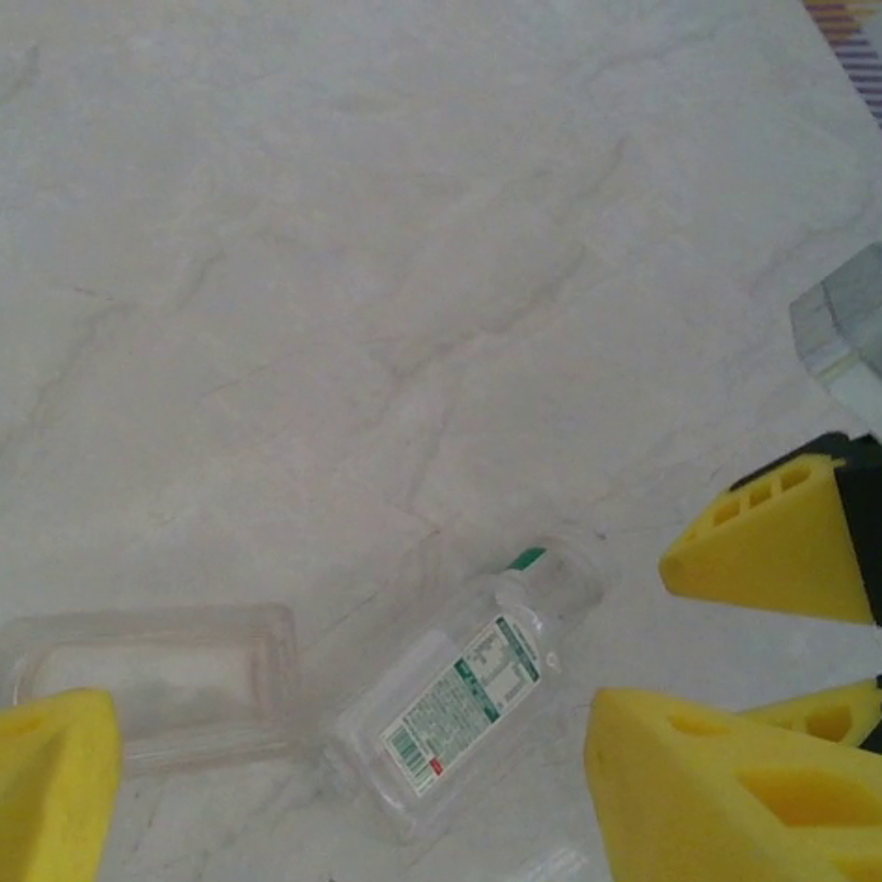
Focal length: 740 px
> Could you work out how far sideways the hand needs to shift to line up with the green-and-white label at (483, 685)?
Right: 5.1 centimetres.
> Advance the TCP 6 centimetres along its approach direction: would it remain short of the green-and-white label at (483, 685)? (Y/N)
Y.
